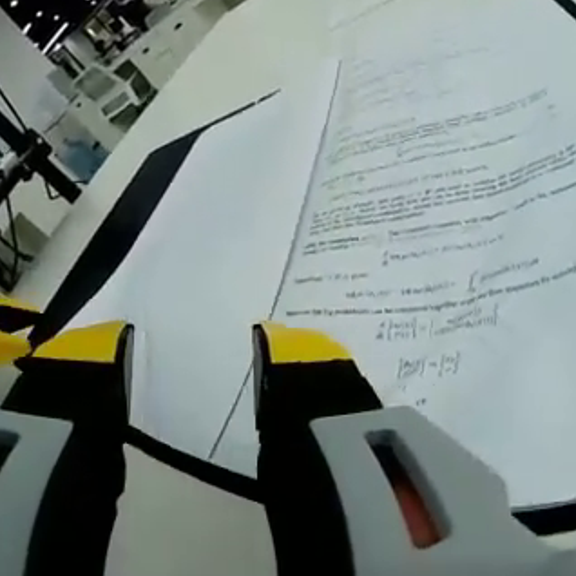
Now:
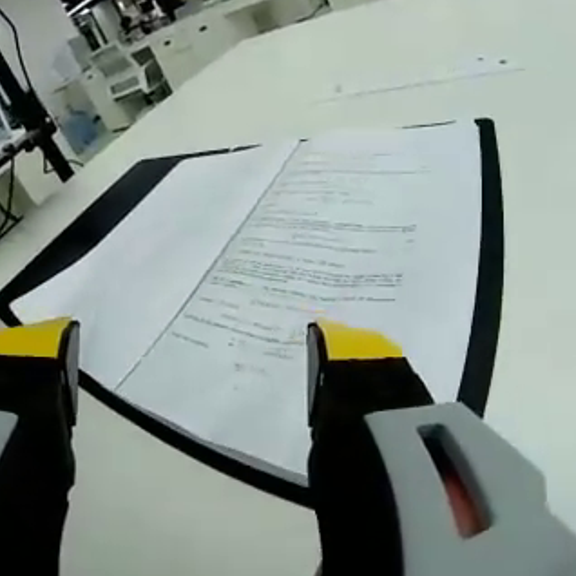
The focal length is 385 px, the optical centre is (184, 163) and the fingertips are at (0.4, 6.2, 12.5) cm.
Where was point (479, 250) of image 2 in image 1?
out of view
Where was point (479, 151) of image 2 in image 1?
[555, 3]
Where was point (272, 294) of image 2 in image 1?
[411, 238]
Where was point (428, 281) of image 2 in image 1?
out of view
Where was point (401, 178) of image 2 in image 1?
[486, 52]
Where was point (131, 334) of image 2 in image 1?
[211, 354]
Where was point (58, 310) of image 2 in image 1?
[108, 316]
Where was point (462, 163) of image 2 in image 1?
[543, 18]
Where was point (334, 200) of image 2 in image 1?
[424, 97]
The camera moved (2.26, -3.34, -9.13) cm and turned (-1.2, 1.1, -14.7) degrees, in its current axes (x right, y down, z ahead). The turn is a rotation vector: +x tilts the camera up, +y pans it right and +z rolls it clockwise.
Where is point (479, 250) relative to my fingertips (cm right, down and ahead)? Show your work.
Same point in image 1: out of view, so can't triangulate
Depth by eye ~ 17.1 cm
Right of the camera ~ 17.1 cm
Down from the camera ~ 5.1 cm
Offset = (right, down, depth) - fingertips = (17.1, 5.1, 17.1) - (0.4, 6.2, 12.5) = (16.7, -1.1, 4.6) cm
If I closed now, would that point be between the fingertips? no
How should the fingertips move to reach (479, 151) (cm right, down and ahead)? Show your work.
Same point in image 1: (555, 3)
Lens distortion: too large to triangulate
Depth by eye ~ 23.5 cm
Right of the camera ~ 23.0 cm
Down from the camera ~ -0.9 cm
Offset = (right, down, depth) - fingertips = (23.0, -0.9, 23.5) - (0.4, 6.2, 12.5) = (22.6, -7.1, 11.0) cm
If I closed now, would that point be between the fingertips? no
